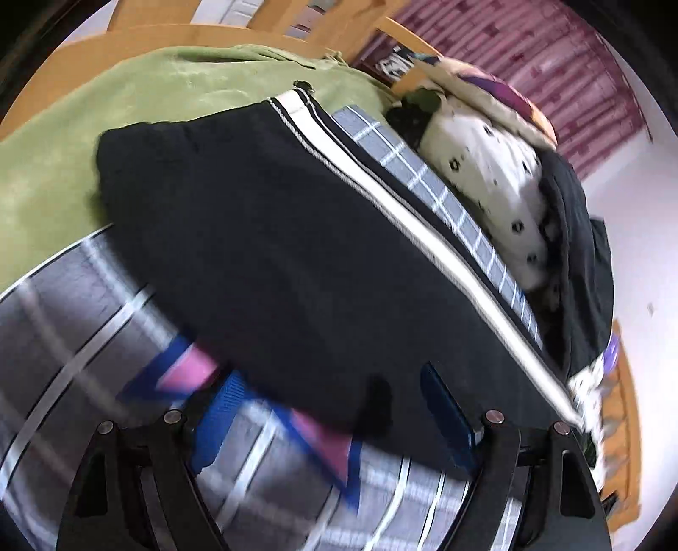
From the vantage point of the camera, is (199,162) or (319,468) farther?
(199,162)

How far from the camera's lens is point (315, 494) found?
3.54 inches

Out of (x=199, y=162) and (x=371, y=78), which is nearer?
(x=199, y=162)

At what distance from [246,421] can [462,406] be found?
8.1cm

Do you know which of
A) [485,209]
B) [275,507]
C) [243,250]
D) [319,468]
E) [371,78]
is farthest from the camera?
[371,78]

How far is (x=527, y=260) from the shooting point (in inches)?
16.92

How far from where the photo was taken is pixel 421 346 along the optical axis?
0.510 feet

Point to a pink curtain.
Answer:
(550, 73)

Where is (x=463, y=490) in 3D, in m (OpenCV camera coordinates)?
(0.097, 0.146, 0.137)

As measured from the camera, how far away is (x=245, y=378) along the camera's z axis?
0.328 ft

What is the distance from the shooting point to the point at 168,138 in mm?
116

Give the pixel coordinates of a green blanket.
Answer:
[127,105]

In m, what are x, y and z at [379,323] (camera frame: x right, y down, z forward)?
(0.026, 0.016, 0.146)

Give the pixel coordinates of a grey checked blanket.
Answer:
(84, 305)

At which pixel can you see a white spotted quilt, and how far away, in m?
(486, 169), 0.368 m

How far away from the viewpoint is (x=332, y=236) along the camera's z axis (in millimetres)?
150

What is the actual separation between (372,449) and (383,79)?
5.310ft

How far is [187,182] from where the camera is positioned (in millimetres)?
114

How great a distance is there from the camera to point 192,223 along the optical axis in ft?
0.359

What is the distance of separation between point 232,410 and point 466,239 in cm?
33.8
